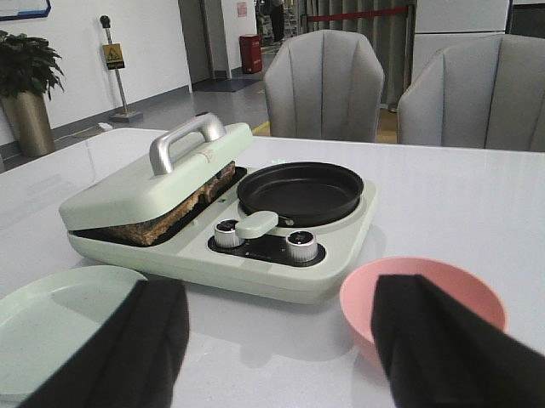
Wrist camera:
The distance from the camera to the bowl at (x=359, y=297) is 0.390 m.
Looking at the surface at (x=536, y=46) and the surface at (x=294, y=119), the camera sits closer to the surface at (x=536, y=46).
The depth at the surface at (x=337, y=74) is 1.769 m.
Comparing the surface at (x=509, y=80) and the surface at (x=232, y=223), the smaller distance from the camera belongs to the surface at (x=232, y=223).
Weighing the surface at (x=416, y=155) against the surface at (x=140, y=242) for camera distance, the nearer is the surface at (x=140, y=242).
